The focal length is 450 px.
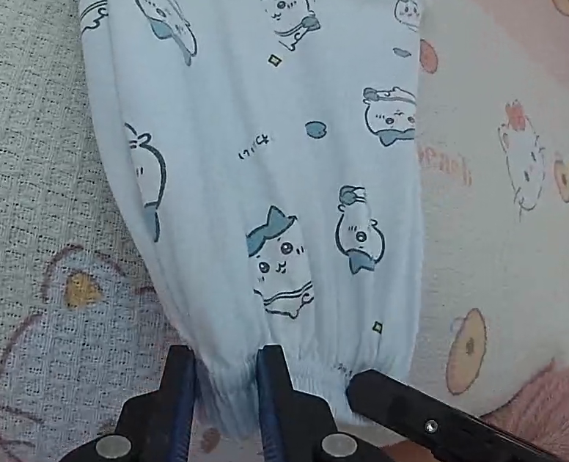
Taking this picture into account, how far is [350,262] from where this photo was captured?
0.17m

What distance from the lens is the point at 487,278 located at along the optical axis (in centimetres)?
33.8

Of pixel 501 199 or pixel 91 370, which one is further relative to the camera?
pixel 501 199

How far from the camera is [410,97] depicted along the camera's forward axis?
0.754 feet

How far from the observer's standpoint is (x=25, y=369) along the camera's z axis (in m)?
0.13

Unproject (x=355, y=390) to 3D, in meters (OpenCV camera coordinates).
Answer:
(0.026, 0.057, 0.154)

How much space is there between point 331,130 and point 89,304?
0.12m

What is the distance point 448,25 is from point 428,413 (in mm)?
320

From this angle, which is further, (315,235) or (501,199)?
(501,199)

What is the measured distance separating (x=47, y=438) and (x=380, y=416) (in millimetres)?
121

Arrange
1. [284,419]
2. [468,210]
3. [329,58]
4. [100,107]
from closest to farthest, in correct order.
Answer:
[284,419], [100,107], [329,58], [468,210]

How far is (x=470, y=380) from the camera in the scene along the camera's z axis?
0.32 meters

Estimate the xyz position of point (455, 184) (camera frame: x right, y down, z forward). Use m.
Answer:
(0.128, -0.035, 0.318)

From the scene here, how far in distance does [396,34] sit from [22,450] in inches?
10.93

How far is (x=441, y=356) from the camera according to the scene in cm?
29.3

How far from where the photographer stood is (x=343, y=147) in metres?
0.19

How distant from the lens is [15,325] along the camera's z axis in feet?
0.42

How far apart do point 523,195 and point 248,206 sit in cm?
34.9

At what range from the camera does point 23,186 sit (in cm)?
13.2

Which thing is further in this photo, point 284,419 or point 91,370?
point 91,370

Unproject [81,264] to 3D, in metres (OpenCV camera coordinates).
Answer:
(-0.069, 0.011, 0.143)

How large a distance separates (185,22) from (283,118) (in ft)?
0.17

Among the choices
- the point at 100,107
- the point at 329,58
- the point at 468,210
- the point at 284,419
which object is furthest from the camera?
the point at 468,210
